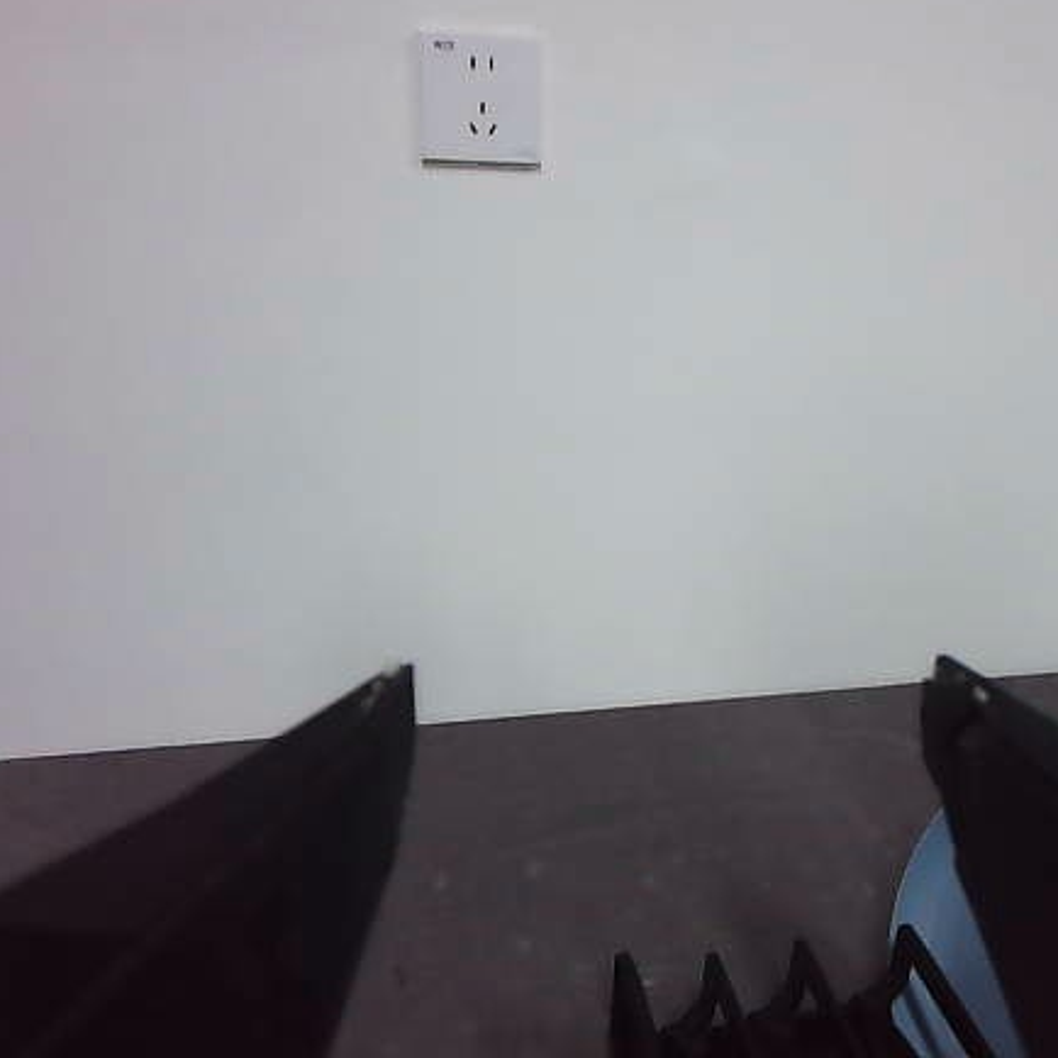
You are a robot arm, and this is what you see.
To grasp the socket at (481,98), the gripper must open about 8.9 cm.
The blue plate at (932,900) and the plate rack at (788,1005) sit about 10.7 cm from each other.
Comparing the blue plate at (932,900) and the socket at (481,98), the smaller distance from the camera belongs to the blue plate.
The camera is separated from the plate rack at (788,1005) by 63.3 cm.
